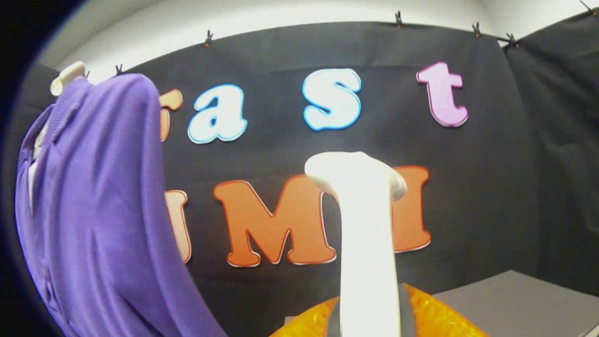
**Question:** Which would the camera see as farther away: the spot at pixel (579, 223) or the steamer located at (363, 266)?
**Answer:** spot at pixel (579, 223)

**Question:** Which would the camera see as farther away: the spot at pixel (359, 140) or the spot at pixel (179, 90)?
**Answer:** spot at pixel (179, 90)

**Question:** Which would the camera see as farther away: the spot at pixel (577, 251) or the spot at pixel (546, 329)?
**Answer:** spot at pixel (577, 251)

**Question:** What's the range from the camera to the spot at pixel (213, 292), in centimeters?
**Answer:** 76.1

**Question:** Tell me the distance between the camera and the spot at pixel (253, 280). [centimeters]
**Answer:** 74.9

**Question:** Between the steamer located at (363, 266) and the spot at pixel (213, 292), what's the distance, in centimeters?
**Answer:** 85.5

